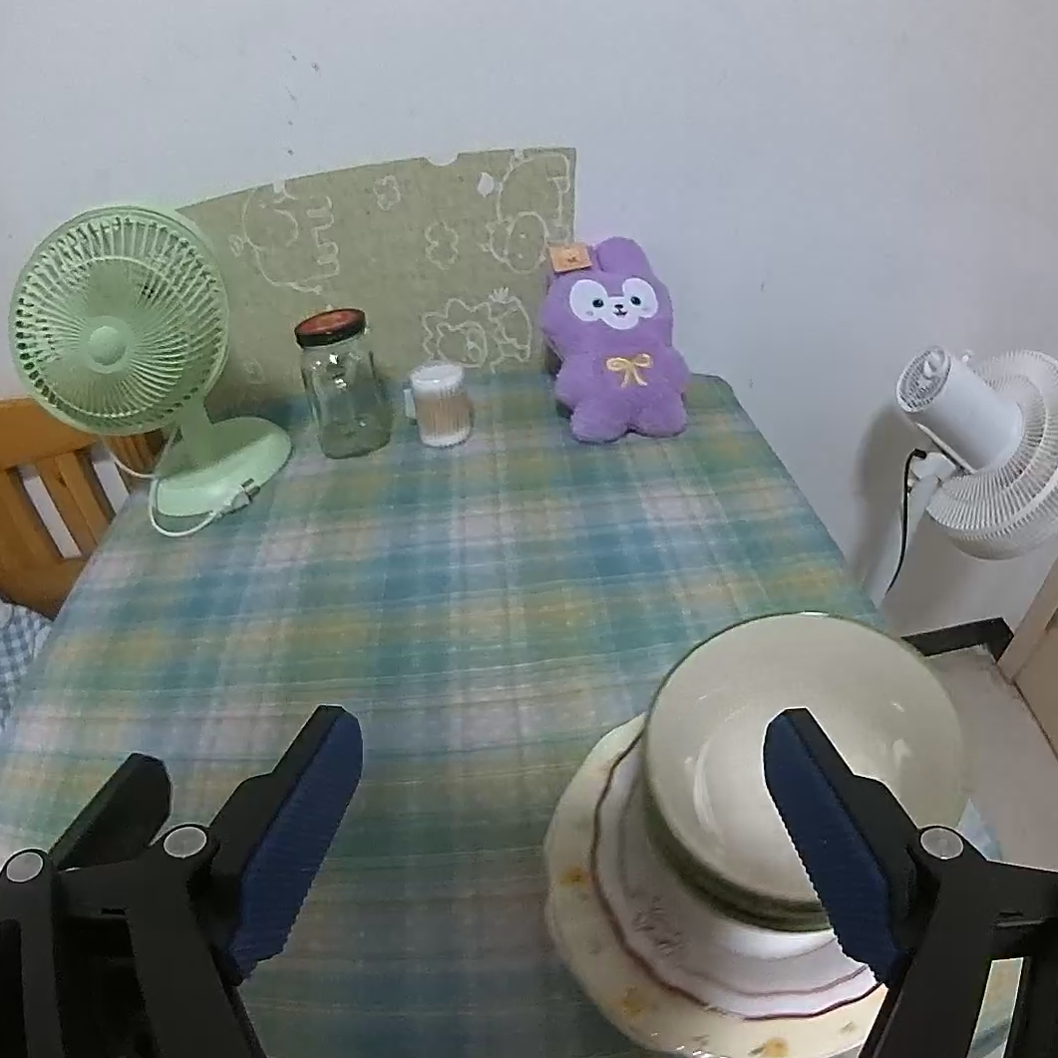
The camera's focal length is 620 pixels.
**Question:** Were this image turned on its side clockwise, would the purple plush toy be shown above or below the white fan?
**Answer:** Above.

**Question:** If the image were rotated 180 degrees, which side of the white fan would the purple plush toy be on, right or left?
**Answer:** Right.

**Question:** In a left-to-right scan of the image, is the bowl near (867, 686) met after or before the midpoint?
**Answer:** After.

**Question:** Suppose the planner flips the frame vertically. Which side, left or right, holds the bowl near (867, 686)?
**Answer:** Right.

